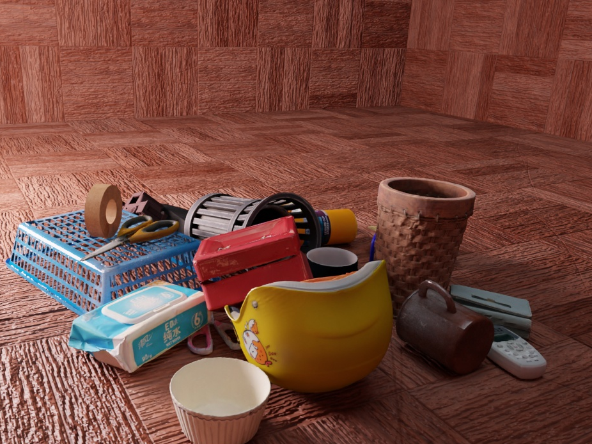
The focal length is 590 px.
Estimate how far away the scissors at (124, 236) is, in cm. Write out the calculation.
Opposite edges: (82, 257), (178, 228)
True size across the view ≈ 17.2 cm
Apparent size = sqrt((178 - 82)^2 + (257 - 228)^2) = 100 px
Distance = focal length * true size / apparent size = 590 * 17.2 / 100 = 101.5 cm
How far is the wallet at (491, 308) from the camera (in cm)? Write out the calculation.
Opposite edges: (450, 285), (531, 323)
True size across the view ≈ 14.5 cm
Apparent size = sqrt((531 - 450)^2 + (323 - 285)^2) = 89 px
Distance = focal length * true size / apparent size = 590 * 14.5 / 89 = 96.1 cm
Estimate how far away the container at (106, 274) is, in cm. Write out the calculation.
Opposite edges: (12, 247), (200, 289)
True size across the view ≈ 35.4 cm
Apparent size = sqrt((200 - 12)^2 + (289 - 247)^2) = 193 px
Distance = focal length * true size / apparent size = 590 * 35.4 / 193 = 108.2 cm
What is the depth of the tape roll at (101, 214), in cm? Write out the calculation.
Opposite edges: (103, 183), (103, 237)
True size across the view ≈ 9.4 cm
Apparent size = 237 - 183 = 54 px
Distance = focal length * true size / apparent size = 590 * 9.4 / 54 = 102.7 cm
